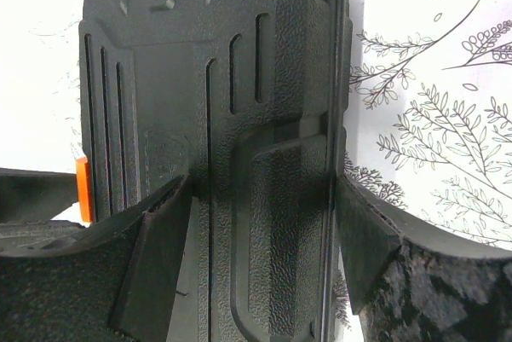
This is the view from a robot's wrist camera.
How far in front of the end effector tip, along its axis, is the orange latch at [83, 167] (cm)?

2.7 centimeters

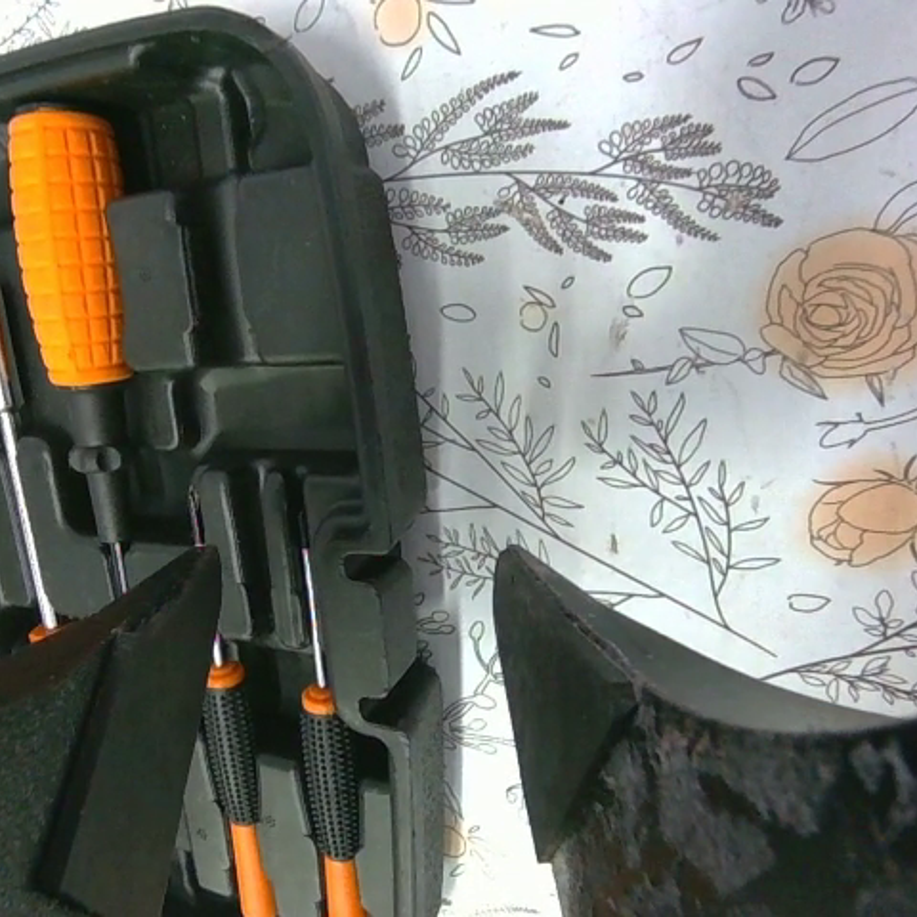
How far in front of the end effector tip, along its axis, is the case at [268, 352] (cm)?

3.8 centimeters

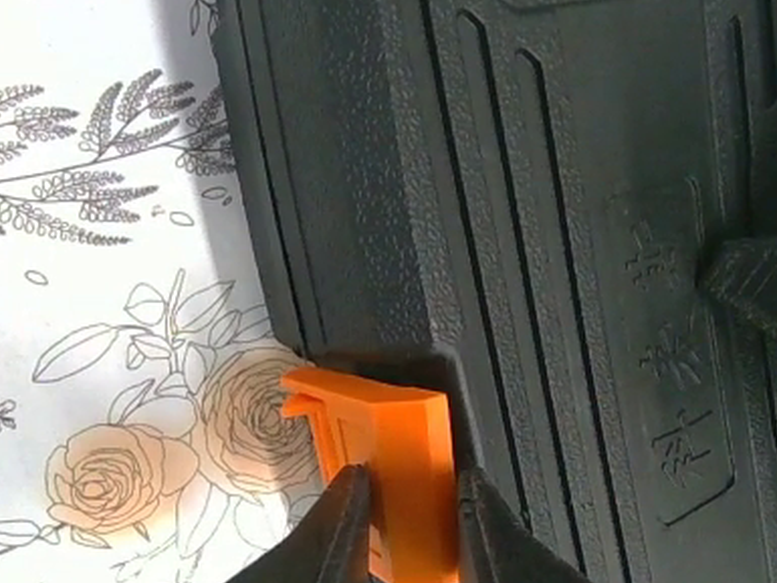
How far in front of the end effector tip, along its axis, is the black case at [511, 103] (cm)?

5.5 centimeters

